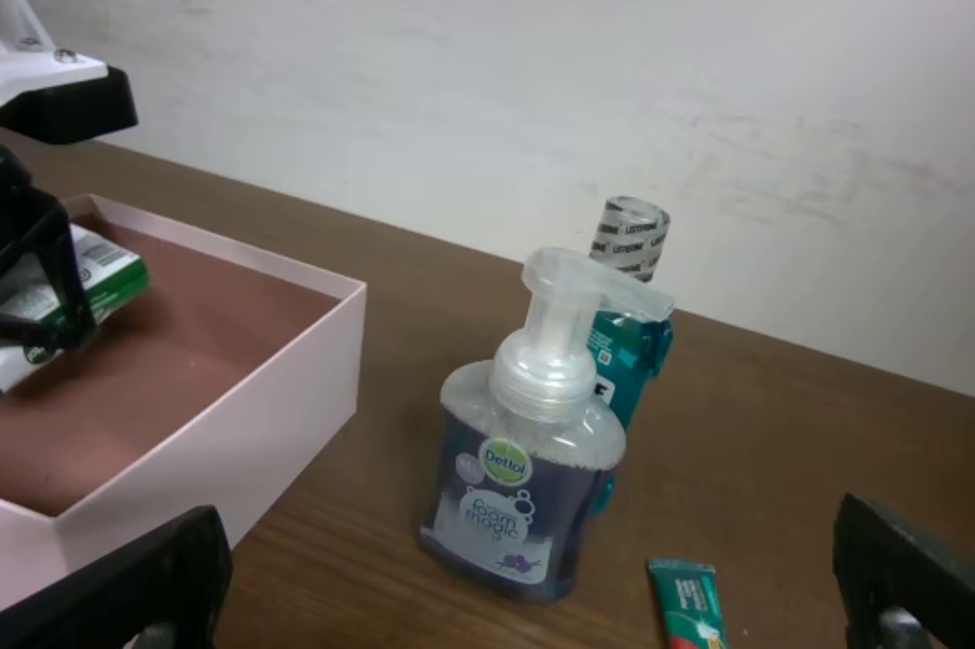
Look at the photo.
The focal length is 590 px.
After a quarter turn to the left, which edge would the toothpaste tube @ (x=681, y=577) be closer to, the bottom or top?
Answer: top
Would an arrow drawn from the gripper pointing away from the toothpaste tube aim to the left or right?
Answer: left
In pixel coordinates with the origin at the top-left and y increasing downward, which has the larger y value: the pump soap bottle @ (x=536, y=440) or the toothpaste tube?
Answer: the toothpaste tube
